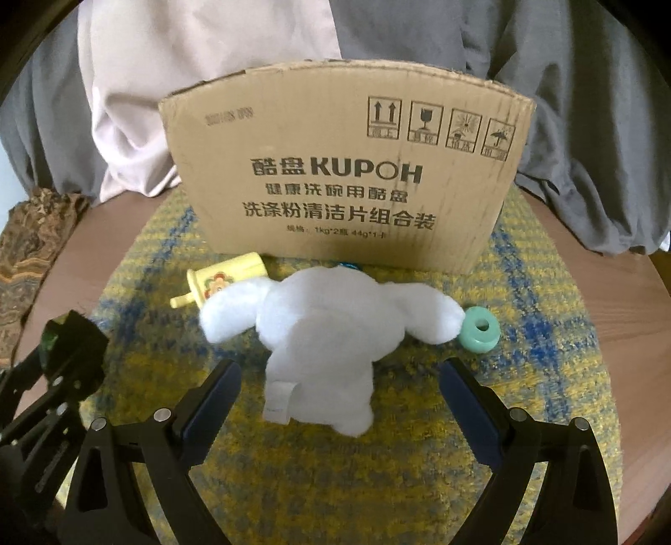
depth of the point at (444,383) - 10.3 cm.
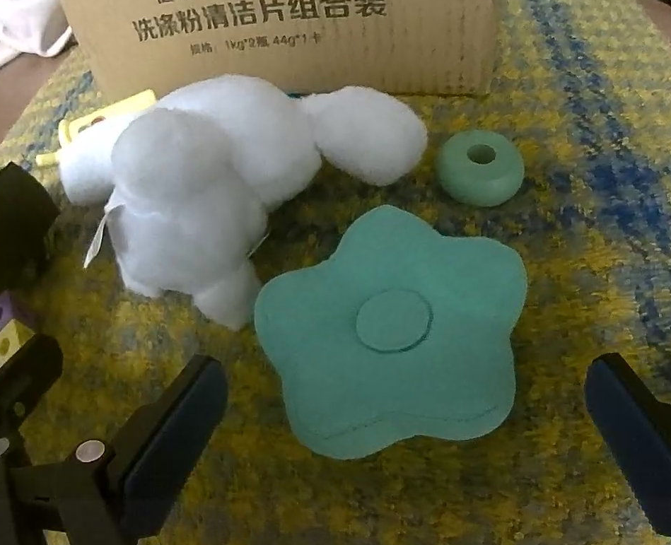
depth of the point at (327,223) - 16.7 cm.
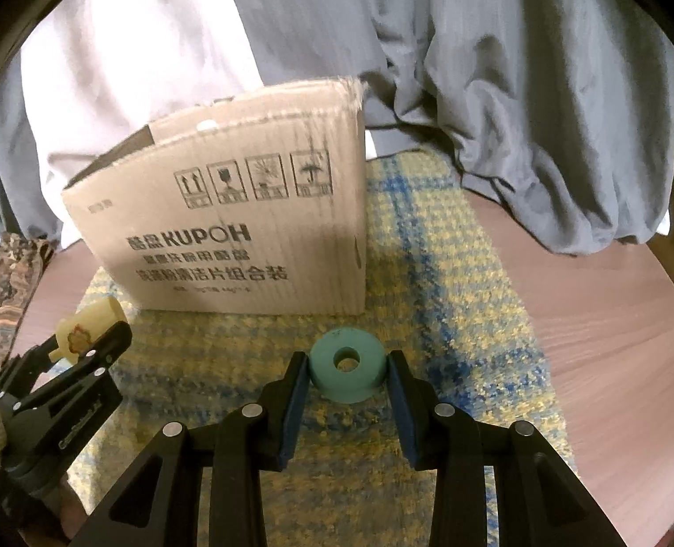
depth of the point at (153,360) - 18.8 cm.
